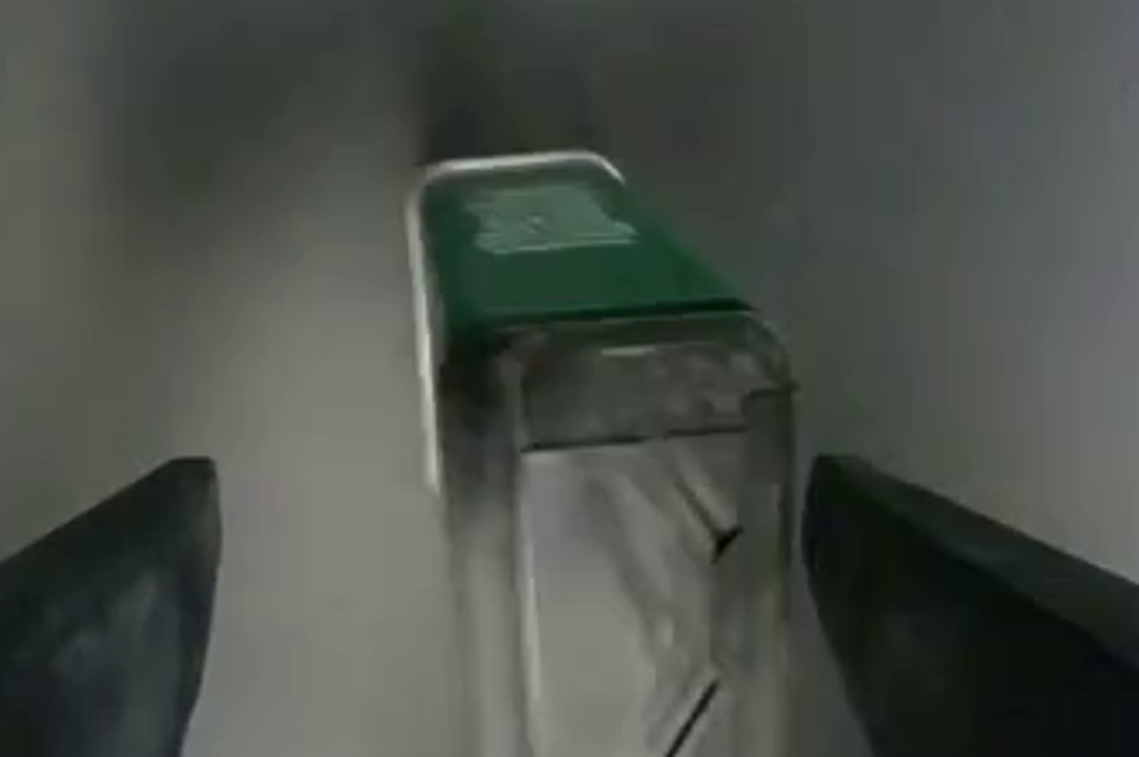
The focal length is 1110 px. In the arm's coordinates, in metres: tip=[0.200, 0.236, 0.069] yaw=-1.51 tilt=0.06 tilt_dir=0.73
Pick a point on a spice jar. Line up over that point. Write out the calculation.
Spice jar: at (593, 488)
Where the gripper would land: (538, 513)
Gap right in the image ≈ 0.005 m
Gap up in the image ≈ 0.004 m
Image right, in the arm's axes = (cos(yaw), sin(yaw)) = (cos(-1.51), sin(-1.51)) = (0.061, -0.998)
Image up, in the arm's axes = (-sin(yaw), cos(yaw)) = (0.998, 0.061)
Move = gap right × image right + gap up × image up = 0.005 × (0.061, -0.998) + 0.004 × (0.998, 0.061) = (0.004, -0.005) m
Goal = tip + move = (0.200, 0.236) + (0.004, -0.005) = (0.204, 0.231) m
Distance to move = √(0.004² + (-0.005)²) = 0.006 m
Lined up before moving (within 0.02 m)? 0.006 < 0.02, so yes
